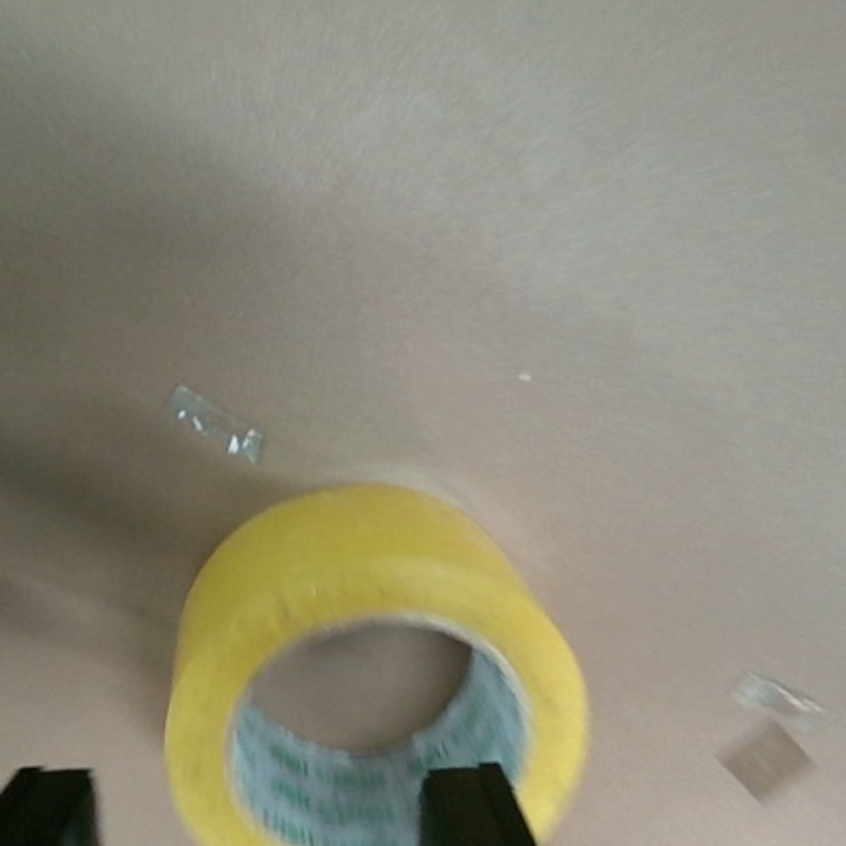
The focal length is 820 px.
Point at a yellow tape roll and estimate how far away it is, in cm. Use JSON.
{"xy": [301, 819], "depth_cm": 23.4}
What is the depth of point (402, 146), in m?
0.205
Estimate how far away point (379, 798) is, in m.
0.251
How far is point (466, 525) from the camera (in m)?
0.236
